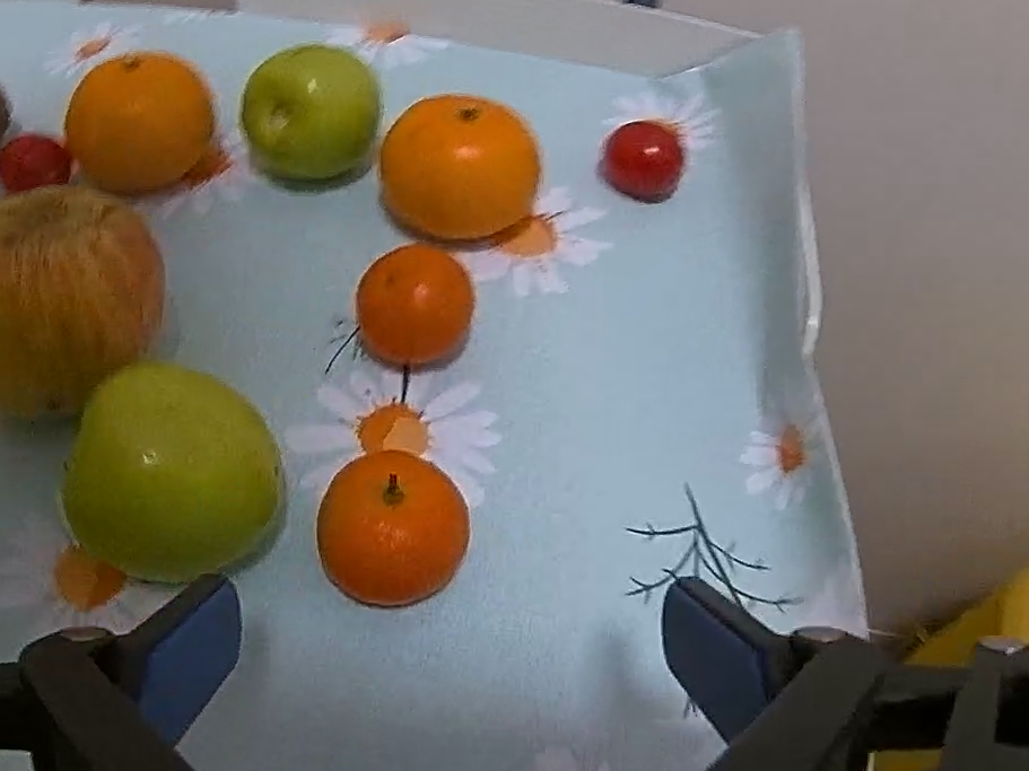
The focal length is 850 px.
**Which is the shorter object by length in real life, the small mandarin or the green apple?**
The small mandarin.

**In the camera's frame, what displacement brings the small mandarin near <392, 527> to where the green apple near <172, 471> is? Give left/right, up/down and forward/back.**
Left by 5.0 centimetres, then up by 1.4 centimetres, then back by 1.5 centimetres.

